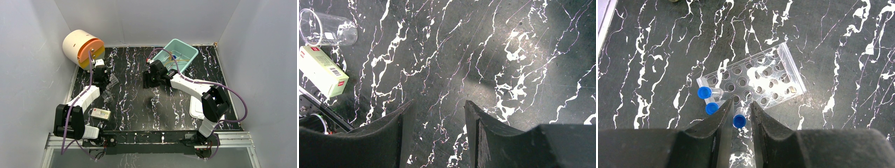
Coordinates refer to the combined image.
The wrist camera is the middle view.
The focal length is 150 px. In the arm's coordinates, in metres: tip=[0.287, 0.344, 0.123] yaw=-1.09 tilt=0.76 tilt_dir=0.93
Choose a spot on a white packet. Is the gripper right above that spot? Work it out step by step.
White packet: pixel (322, 71)
Where the gripper would land: (467, 84)
Error right in the picture ≈ -0.301 m
Error up in the picture ≈ 0.013 m
Picture right, in the arm's axes = (cos(yaw), sin(yaw)) = (cos(-1.09), sin(-1.09)) = (0.462, -0.887)
Picture up, in the arm's axes = (-sin(yaw), cos(yaw)) = (0.887, 0.462)
Move = error right × picture right + error up × picture up = -0.301 × (0.462, -0.887) + 0.013 × (0.887, 0.462) = (-0.128, 0.273) m
Target = tip + move = (0.287, 0.344) + (-0.128, 0.273) = (0.159, 0.617) m
Distance to move = √((-0.128)² + 0.273²) = 0.302 m
Lined up (within 0.02 m)? 0.302 ≥ 0.02, so no
